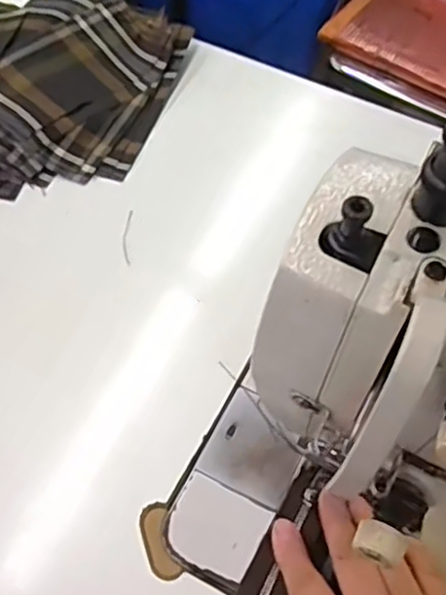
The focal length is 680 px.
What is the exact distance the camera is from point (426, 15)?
3.782 feet

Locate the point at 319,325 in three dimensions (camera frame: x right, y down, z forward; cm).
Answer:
(3.4, 1.0, 23.7)

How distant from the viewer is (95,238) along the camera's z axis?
51.3 cm

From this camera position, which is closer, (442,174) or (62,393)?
(442,174)

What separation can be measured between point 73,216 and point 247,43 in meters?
0.785

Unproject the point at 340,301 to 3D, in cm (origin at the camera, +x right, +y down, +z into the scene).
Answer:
(3.9, 0.1, 22.5)

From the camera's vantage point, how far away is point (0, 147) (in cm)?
52.5

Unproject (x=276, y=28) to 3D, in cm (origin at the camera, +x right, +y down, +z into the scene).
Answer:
(8.9, -45.5, 117.1)

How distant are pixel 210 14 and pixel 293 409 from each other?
107.1 centimetres

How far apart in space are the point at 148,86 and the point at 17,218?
174 mm

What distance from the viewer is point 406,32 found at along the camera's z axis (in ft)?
3.718

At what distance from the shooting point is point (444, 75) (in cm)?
108.1

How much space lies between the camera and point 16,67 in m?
0.559

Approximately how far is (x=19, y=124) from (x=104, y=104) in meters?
0.074

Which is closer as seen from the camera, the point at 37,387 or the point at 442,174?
the point at 442,174

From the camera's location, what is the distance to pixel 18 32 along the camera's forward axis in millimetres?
585

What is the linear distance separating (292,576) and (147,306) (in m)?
0.237

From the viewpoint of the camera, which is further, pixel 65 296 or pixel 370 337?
pixel 65 296

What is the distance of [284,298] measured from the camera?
237 millimetres

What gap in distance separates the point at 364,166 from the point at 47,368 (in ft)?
1.069

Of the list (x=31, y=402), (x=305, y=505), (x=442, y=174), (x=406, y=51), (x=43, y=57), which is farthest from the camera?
(x=406, y=51)

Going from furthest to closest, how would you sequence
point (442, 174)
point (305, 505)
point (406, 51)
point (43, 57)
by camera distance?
point (406, 51) → point (43, 57) → point (305, 505) → point (442, 174)

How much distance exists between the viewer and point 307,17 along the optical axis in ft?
3.825
